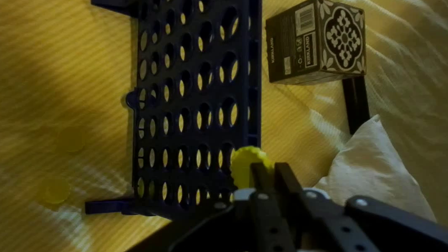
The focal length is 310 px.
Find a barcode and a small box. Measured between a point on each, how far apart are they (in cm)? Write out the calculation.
Barcode: at (305, 18), depth ≈ 48.5 cm
Small box: at (316, 32), depth ≈ 47.3 cm
Gap across the image ≈ 3.0 cm
Depth gap = 48.5 - 47.3 = 1.2 cm
Distance = √(gap across the image² + depth gap²) = √(3.0² + 1.2²) = 3.2 cm
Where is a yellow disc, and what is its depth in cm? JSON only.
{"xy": [249, 155], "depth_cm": 17.3}
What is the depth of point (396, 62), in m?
0.819
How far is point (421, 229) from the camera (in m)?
0.103
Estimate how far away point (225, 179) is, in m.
0.233
